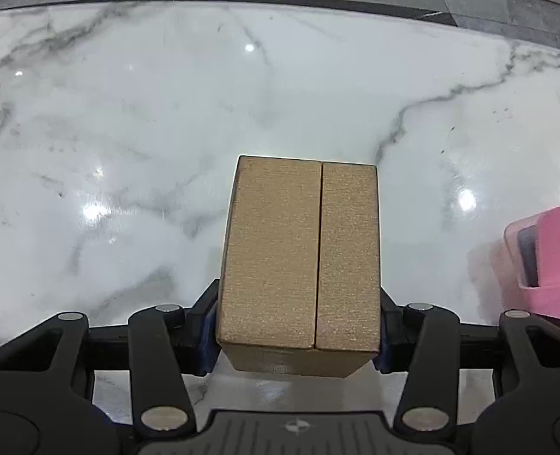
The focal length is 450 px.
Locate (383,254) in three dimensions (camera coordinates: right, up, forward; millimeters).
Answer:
(51, -14, 215)

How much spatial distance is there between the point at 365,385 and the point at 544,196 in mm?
167

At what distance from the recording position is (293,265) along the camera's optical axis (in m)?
0.12

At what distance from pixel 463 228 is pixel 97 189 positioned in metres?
0.19

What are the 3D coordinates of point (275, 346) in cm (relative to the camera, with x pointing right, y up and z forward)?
(-0.1, -3.1, 11.2)

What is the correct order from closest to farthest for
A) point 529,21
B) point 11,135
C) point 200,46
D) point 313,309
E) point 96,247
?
point 313,309, point 96,247, point 11,135, point 200,46, point 529,21

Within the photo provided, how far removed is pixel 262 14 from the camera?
28.9 centimetres

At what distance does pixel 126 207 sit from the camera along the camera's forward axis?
20.9cm

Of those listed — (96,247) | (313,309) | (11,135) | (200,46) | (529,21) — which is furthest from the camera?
(529,21)

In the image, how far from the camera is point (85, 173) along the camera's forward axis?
0.21 meters

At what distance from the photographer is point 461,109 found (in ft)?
0.89

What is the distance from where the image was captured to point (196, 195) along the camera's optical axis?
0.22 meters

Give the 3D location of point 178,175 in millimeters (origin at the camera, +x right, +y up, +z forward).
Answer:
(-52, 26, 221)

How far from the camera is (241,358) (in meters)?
0.13

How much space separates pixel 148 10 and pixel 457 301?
27.2cm

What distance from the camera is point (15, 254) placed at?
0.19 m

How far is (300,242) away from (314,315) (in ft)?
0.07

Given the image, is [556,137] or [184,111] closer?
[184,111]

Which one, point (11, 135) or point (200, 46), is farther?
point (200, 46)

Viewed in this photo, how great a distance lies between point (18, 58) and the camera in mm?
245

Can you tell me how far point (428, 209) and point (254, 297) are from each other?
145 millimetres

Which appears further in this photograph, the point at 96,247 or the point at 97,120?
the point at 97,120
